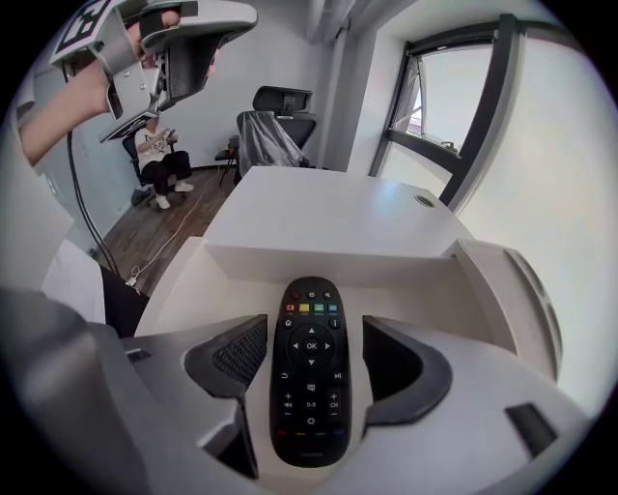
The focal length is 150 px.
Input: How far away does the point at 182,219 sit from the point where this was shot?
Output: Approx. 131.9 centimetres
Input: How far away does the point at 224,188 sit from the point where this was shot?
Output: Approx. 177.0 centimetres
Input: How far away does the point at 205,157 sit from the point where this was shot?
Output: Approx. 199.9 centimetres
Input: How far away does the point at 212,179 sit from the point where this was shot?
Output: Approx. 192.9 centimetres
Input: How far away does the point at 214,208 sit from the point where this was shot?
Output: Approx. 147.6 centimetres
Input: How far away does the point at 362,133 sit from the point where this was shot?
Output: Approx. 106.3 centimetres
